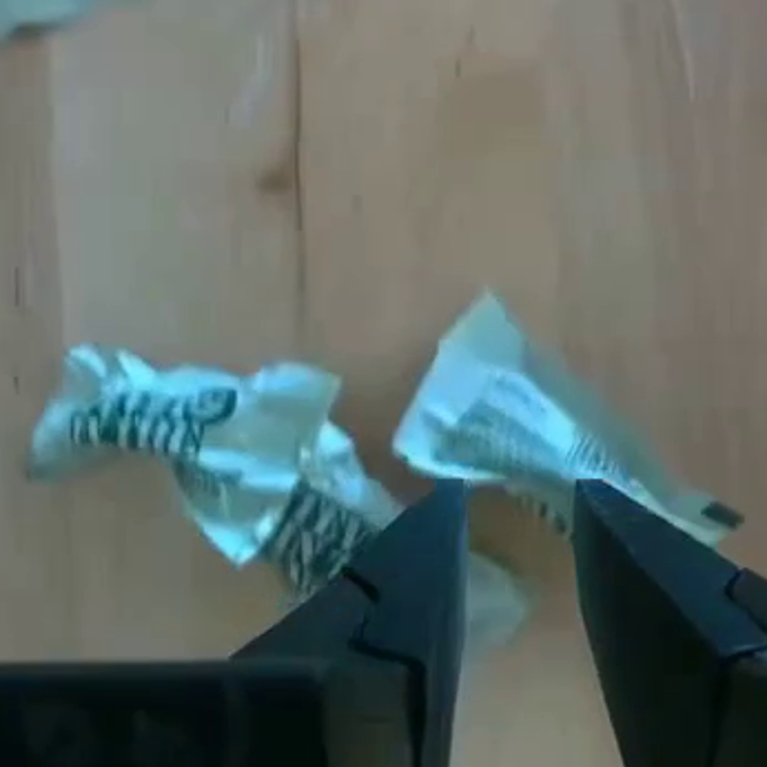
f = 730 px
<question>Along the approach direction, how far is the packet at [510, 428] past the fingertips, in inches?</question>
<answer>0.6in</answer>
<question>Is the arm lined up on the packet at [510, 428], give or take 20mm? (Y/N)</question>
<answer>Y</answer>
